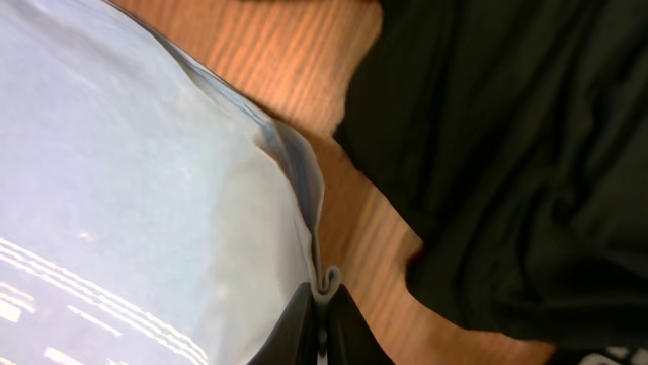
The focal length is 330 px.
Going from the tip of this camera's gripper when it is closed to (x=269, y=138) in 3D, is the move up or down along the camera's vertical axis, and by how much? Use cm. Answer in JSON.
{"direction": "up", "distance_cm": 6.9}

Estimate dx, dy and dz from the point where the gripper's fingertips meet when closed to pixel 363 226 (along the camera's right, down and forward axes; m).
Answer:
(0.036, 0.003, 0.177)

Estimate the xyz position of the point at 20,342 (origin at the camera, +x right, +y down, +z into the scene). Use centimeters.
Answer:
(-30.5, 16.3, 33.2)

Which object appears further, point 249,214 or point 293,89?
point 249,214

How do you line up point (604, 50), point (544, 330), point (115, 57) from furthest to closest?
point (115, 57) > point (544, 330) > point (604, 50)

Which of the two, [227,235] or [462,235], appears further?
[227,235]

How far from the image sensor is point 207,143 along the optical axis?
0.272 metres

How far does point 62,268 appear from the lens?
0.310 m

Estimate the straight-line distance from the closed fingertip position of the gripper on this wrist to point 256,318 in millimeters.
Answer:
232

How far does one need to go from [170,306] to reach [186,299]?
0.019 meters

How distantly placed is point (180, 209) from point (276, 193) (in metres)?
0.088

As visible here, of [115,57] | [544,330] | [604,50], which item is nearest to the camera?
[604,50]

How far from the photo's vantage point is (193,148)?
0.274 metres

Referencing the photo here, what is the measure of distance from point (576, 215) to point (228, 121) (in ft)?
0.888

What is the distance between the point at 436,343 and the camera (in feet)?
0.937

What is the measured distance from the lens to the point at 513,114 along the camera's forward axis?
0.234 metres

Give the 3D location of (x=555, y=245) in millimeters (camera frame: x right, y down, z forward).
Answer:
(174, 48, 242)

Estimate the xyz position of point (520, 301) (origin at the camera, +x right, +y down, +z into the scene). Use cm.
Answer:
(15.2, 9.2, 24.8)

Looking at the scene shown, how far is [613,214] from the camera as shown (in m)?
0.228

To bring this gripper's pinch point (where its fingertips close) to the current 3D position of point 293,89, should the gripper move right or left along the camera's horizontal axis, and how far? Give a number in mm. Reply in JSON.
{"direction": "left", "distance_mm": 22}

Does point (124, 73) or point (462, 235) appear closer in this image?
point (462, 235)

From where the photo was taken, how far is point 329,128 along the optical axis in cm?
26.0

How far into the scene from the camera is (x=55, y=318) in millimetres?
322

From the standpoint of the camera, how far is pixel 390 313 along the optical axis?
0.285 meters

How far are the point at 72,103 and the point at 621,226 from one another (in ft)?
1.437

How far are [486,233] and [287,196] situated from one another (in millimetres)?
157

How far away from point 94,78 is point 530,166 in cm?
34.9
